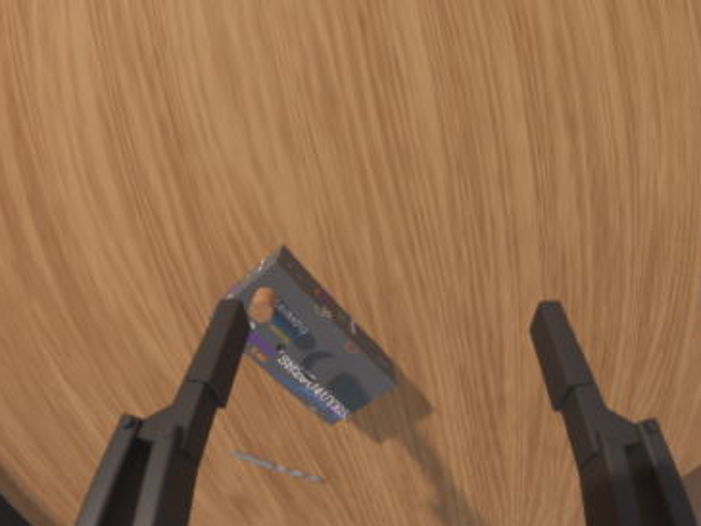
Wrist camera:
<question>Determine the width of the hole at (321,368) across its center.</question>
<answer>~2.1 centimetres</answer>
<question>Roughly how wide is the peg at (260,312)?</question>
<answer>~1.0 centimetres</answer>
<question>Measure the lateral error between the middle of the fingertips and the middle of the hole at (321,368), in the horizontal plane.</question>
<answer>~5.7 centimetres</answer>
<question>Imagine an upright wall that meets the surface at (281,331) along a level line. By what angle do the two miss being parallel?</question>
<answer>~90 deg</answer>
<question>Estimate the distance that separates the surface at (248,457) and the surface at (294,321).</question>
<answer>~13.5 centimetres</answer>
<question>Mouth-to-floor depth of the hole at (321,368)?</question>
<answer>~0.3 centimetres</answer>
